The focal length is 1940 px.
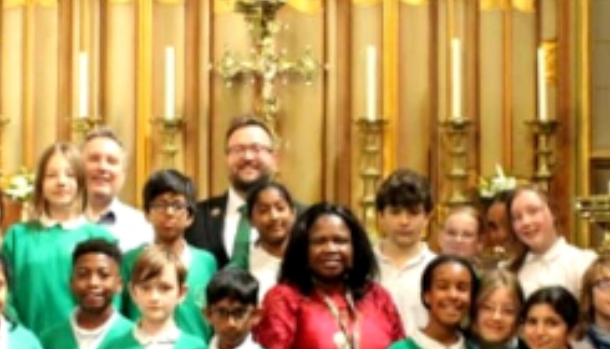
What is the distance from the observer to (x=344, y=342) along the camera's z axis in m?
5.06

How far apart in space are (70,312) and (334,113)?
3.47 meters

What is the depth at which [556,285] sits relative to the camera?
5.37 m

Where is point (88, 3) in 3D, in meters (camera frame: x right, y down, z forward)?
(-0.99, -0.78, 8.87)

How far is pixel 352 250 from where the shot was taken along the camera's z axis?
5.09 metres

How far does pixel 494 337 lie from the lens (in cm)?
507

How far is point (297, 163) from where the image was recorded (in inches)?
344

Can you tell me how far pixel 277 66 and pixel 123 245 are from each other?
3.01 m

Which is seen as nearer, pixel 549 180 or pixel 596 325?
pixel 596 325

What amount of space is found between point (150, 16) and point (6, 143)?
87 cm

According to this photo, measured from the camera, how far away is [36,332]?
552 centimetres

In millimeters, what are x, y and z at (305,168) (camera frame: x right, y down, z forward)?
(0, -28, 8734)

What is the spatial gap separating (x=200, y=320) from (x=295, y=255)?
16.2 inches

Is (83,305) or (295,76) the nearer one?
(83,305)

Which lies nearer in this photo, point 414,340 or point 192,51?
point 414,340

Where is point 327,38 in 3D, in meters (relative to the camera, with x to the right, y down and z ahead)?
(0.10, -0.61, 8.82)

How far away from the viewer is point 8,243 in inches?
221

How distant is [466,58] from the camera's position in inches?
347

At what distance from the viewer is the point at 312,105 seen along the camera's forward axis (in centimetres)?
877

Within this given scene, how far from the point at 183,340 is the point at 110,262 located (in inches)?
11.0

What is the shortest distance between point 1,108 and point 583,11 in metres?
2.65
